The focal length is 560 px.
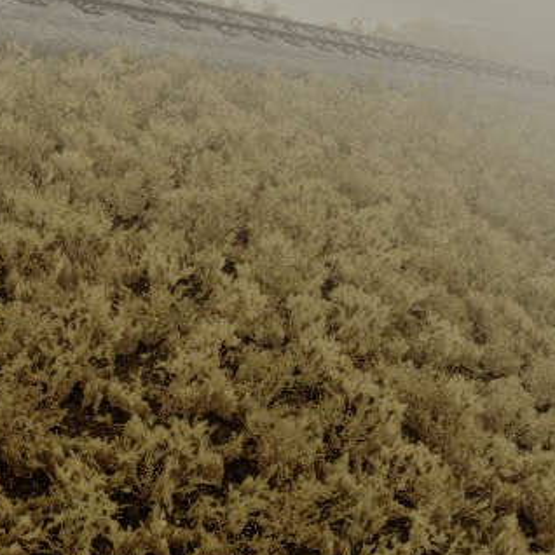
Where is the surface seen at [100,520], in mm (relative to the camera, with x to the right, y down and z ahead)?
(-1056, 1463, 3461)

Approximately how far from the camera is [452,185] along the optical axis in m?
10.3

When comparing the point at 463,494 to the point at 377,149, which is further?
the point at 377,149

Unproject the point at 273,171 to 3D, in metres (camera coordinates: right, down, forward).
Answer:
(-0.04, -1.70, 8.94)

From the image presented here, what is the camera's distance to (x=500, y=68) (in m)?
27.0

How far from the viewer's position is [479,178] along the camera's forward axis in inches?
475

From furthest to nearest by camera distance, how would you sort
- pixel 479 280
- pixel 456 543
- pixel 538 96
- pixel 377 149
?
pixel 538 96 → pixel 377 149 → pixel 479 280 → pixel 456 543

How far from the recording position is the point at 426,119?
1434 centimetres

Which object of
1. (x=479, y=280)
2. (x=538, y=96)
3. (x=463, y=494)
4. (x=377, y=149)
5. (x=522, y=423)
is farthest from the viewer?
(x=538, y=96)

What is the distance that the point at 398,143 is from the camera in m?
12.0

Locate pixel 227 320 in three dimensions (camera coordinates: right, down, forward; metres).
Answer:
(-0.49, 0.43, 5.79)

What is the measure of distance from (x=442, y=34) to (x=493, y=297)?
3174cm

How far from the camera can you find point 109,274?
584 cm

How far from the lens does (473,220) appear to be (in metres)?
9.93

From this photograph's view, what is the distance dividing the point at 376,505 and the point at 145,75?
8.41 meters

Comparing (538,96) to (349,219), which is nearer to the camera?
(349,219)

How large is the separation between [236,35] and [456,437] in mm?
12294

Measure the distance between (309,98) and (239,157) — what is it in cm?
516

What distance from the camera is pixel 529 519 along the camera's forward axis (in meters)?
5.12

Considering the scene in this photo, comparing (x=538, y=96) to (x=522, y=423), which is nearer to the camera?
(x=522, y=423)

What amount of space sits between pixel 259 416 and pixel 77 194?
386cm

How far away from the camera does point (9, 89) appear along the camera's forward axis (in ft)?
27.5

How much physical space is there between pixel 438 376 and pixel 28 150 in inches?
231
